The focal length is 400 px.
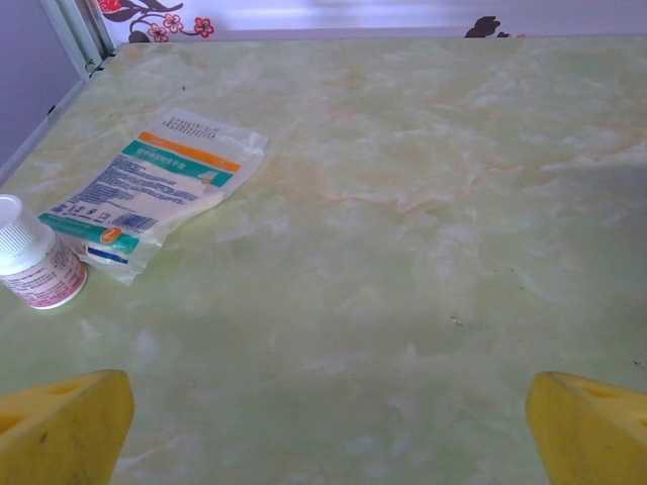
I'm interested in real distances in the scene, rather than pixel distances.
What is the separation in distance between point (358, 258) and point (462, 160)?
0.103 m

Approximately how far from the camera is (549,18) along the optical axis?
38.3cm

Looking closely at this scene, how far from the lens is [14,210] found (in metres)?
0.160

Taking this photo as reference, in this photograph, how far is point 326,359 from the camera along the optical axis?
167 millimetres

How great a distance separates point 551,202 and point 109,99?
1.068 feet

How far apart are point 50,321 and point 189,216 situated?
8.1 cm

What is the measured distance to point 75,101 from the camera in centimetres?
31.3

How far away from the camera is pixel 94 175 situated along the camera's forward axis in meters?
0.252

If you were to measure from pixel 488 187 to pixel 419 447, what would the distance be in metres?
0.151

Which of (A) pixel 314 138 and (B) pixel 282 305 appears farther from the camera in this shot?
(A) pixel 314 138

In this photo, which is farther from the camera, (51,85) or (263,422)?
(51,85)

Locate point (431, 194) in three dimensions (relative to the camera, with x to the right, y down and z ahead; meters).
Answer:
(0.062, -0.028, 0.229)

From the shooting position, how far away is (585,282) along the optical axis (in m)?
0.187

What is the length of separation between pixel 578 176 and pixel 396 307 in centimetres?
14.8

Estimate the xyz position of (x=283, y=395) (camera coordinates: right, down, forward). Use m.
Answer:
(-0.016, 0.061, 0.158)

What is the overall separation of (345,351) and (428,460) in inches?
2.01

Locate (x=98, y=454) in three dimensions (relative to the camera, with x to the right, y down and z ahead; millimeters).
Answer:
(-47, 44, 82)

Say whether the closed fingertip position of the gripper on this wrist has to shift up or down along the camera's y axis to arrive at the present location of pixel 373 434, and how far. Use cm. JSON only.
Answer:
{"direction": "down", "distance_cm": 4.2}

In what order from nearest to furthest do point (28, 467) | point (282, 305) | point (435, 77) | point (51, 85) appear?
point (28, 467)
point (282, 305)
point (435, 77)
point (51, 85)

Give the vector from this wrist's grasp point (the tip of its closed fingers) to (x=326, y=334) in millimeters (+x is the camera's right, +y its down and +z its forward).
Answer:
(0, 11, 79)

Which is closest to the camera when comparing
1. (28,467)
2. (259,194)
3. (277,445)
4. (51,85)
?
(28,467)

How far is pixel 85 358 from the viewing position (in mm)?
171

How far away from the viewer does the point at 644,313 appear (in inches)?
6.88

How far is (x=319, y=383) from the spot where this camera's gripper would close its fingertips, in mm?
71

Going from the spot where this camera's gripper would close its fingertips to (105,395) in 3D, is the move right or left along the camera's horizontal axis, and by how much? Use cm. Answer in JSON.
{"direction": "left", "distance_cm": 4.8}

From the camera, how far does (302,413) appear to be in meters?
0.153

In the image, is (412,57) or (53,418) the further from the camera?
(412,57)
